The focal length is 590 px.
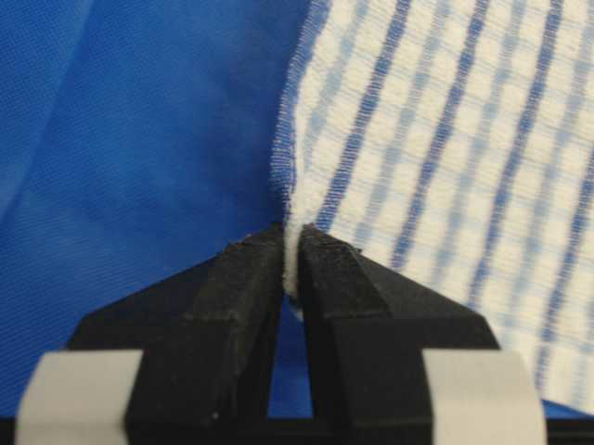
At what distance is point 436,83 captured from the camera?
7.28 inches

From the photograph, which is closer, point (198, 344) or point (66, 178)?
point (198, 344)

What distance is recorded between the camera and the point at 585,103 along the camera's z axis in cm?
18.8

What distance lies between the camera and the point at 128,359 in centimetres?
7.7

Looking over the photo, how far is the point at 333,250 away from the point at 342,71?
0.233 ft

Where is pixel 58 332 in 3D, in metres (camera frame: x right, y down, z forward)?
(-0.065, 0.033, 0.169)

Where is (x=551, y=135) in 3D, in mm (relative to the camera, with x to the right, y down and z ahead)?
(84, -26, 187)

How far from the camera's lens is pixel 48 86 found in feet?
0.592

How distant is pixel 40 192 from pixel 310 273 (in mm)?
99

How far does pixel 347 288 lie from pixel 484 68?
0.115 m

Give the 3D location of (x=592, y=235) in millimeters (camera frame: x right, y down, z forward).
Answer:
(94, 5, 180)

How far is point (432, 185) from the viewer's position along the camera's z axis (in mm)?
180

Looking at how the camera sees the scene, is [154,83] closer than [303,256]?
No

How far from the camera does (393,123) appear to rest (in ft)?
0.593

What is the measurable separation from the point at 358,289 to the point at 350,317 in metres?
0.014

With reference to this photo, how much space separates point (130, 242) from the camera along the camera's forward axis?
0.177m

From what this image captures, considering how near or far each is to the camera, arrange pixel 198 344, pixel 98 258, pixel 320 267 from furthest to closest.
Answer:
1. pixel 98 258
2. pixel 320 267
3. pixel 198 344

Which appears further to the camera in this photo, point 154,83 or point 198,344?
point 154,83

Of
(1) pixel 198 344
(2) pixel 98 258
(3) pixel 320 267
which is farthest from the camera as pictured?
(2) pixel 98 258

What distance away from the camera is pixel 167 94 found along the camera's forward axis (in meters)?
0.184

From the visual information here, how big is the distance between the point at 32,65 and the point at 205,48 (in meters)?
0.053

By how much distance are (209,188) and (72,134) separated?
4.5 centimetres

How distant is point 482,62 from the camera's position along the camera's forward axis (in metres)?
0.189
